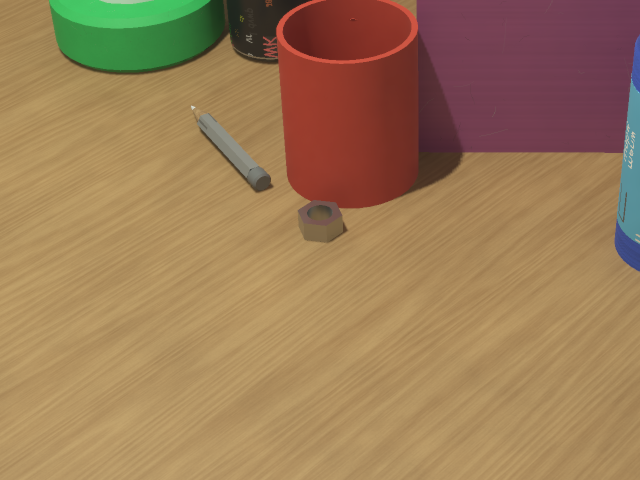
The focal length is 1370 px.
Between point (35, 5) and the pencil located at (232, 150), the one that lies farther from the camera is point (35, 5).
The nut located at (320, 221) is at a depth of 0.65 m.
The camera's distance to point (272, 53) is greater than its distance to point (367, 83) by 0.15 m.
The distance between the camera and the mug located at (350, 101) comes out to 0.64 m.
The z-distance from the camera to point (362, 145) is 0.65 m.
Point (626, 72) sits 0.67 m from the camera.
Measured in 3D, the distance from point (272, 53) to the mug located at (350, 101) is 0.16 m.
